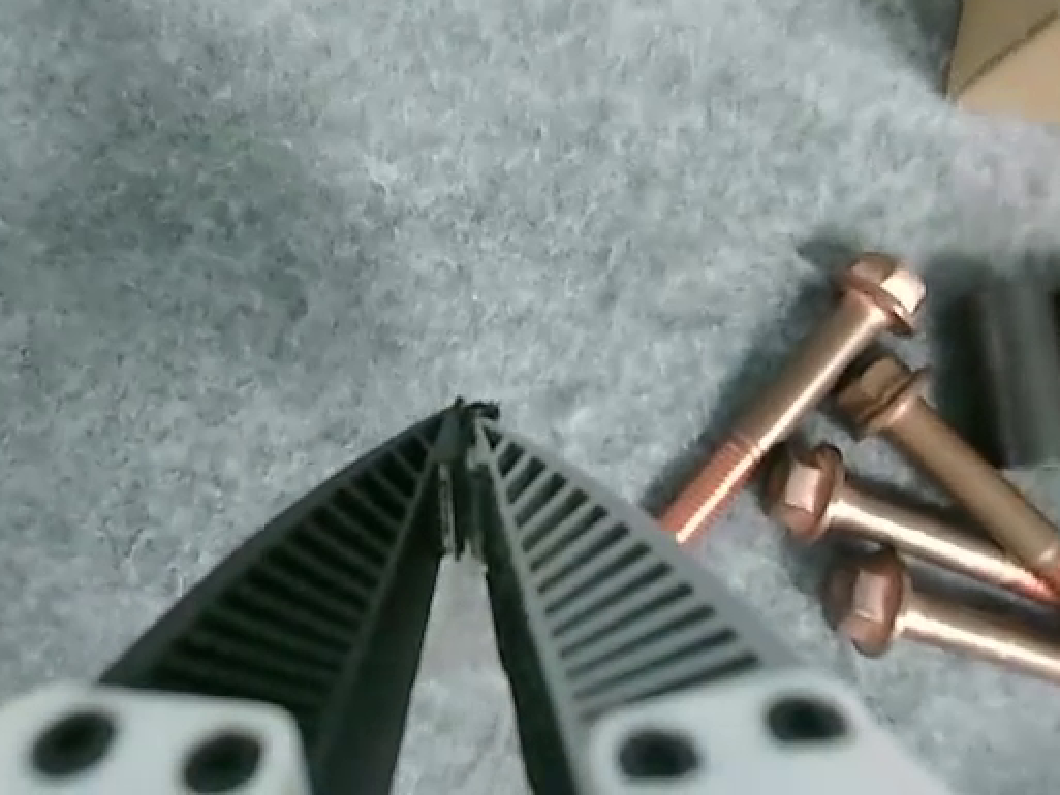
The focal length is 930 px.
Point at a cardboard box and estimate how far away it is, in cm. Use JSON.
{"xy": [1058, 21], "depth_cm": 15.9}
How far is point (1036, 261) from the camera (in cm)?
19.8
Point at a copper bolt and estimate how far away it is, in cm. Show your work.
Position in the image: (883, 294)
Endpoints: (712, 521), (903, 267)
Apparent span = sqrt((903 - 712)^2 + (521 - 267)^2) = 318 px
True span ≈ 6.3 cm
Depth = focal length * true span / apparent span = 930 * 6.3 / 318 = 18.4 cm
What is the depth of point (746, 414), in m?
0.191
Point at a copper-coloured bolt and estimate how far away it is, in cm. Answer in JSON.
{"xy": [875, 603], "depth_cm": 17.9}
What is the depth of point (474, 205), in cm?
20.5
